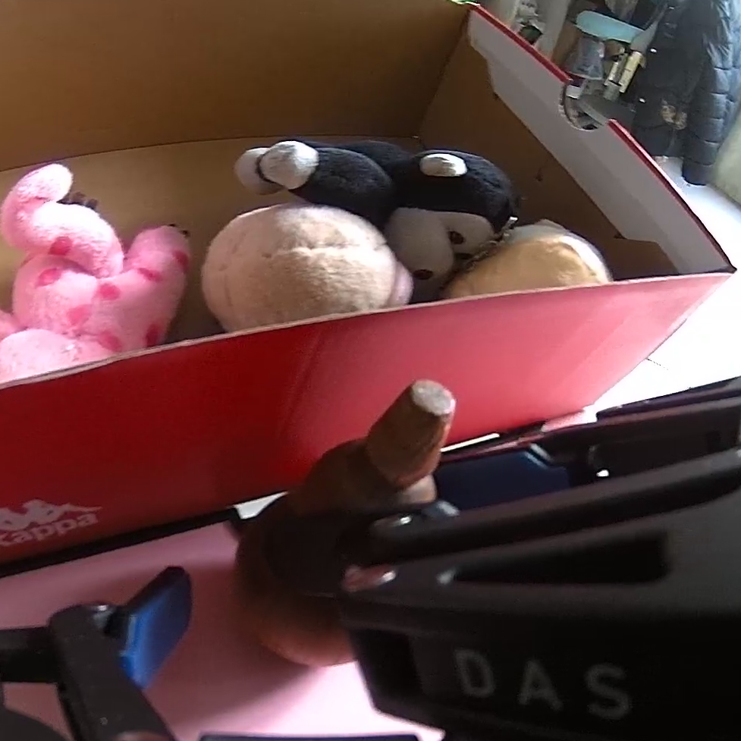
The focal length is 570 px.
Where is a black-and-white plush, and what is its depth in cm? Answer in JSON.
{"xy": [394, 189], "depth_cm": 20.6}
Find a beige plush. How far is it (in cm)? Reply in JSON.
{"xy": [303, 265], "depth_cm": 17.7}
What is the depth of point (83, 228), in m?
0.188
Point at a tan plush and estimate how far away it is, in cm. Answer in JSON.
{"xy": [531, 258], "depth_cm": 19.4}
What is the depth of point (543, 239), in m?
0.196
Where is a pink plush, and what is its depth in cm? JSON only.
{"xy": [83, 281], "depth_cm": 19.2}
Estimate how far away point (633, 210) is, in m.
0.215
